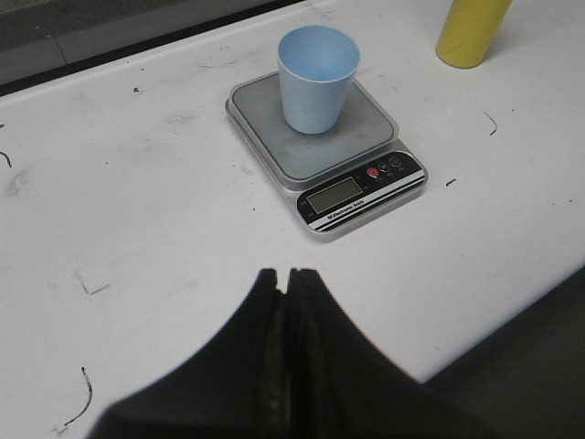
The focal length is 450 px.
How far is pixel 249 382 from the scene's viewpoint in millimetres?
67

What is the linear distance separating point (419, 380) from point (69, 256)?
12.77 inches

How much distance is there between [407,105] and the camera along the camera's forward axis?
0.544m

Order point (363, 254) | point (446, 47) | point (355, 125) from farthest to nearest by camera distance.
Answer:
point (446, 47)
point (355, 125)
point (363, 254)

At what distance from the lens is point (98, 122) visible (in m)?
0.502

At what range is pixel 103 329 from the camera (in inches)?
14.85

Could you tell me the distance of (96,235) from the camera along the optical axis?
42.5cm

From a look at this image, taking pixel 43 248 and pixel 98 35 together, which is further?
pixel 98 35

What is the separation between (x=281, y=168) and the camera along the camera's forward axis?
1.429ft

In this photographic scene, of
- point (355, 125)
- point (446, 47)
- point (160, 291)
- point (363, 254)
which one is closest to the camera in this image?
point (160, 291)

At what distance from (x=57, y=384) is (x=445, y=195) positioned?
15.53 inches

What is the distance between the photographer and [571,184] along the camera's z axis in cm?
49.3

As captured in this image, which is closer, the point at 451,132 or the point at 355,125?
the point at 355,125

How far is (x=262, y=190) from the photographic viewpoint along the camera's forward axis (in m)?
0.464

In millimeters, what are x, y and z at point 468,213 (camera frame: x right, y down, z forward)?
(180, 15, 463)

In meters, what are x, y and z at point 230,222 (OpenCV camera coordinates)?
(-0.061, 0.023, 0.440)

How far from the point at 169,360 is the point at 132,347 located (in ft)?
0.108

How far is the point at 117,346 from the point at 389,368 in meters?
0.349

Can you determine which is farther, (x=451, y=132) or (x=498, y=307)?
(x=451, y=132)

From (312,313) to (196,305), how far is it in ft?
1.045

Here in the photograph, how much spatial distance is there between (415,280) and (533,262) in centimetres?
12.0

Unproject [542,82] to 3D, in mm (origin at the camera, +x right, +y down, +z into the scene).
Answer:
(320, -150, 581)

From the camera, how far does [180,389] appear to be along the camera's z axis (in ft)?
0.211
